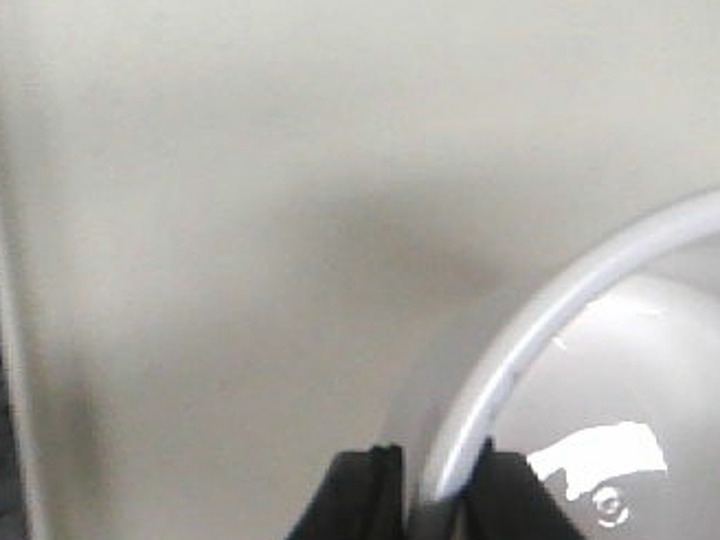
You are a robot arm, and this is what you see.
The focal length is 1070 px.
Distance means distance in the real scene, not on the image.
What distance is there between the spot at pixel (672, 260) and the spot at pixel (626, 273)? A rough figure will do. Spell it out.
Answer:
Five centimetres
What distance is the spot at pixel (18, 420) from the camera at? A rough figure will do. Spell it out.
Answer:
Twenty-three centimetres
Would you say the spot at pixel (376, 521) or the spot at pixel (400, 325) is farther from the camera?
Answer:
The spot at pixel (400, 325)
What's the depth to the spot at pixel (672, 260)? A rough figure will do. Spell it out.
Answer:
Sixteen centimetres
